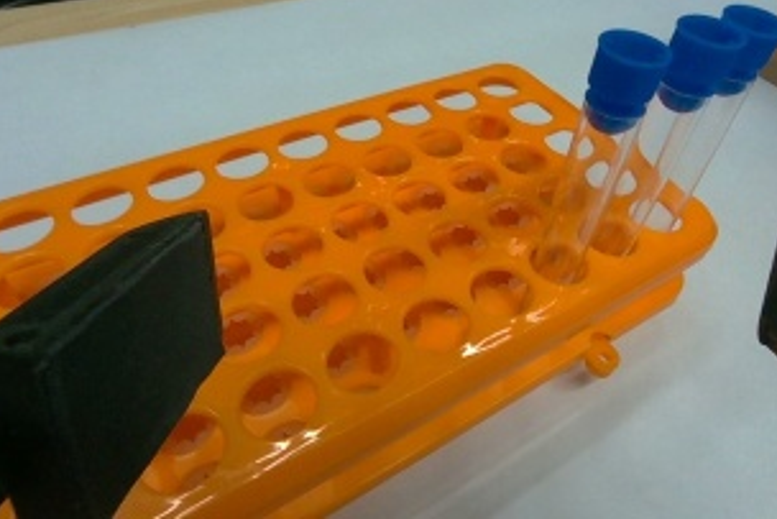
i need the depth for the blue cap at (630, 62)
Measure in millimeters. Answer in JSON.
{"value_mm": 117}

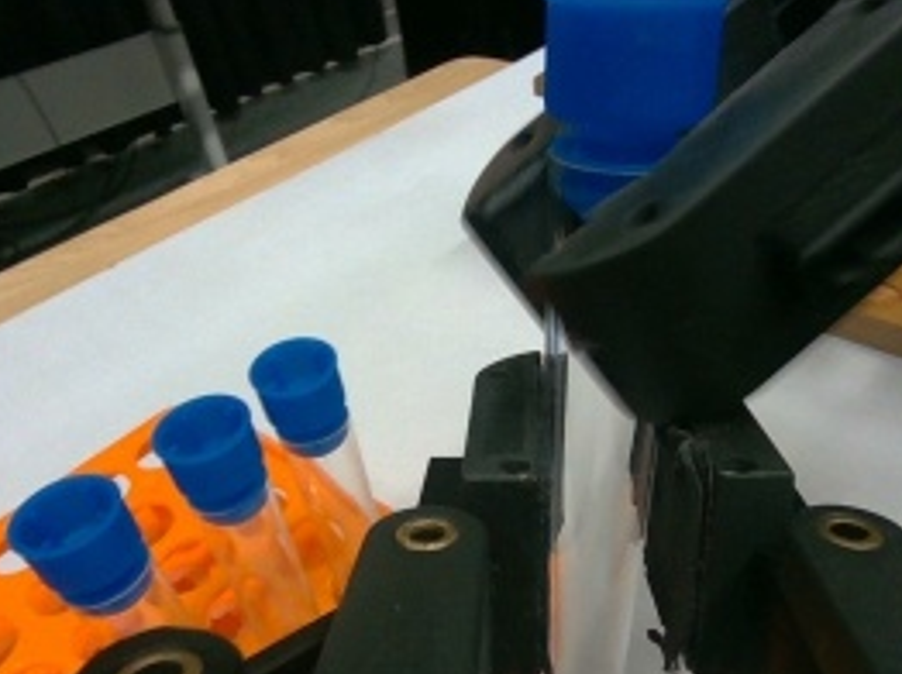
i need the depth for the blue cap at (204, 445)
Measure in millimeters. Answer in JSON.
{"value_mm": 126}

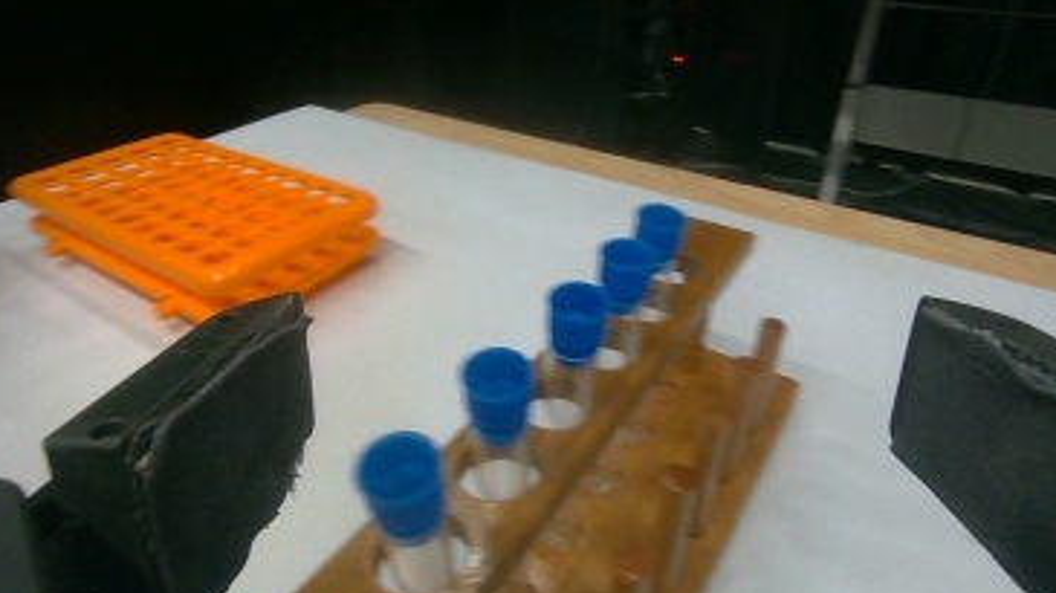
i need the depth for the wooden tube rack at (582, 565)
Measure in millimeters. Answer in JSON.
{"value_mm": 220}

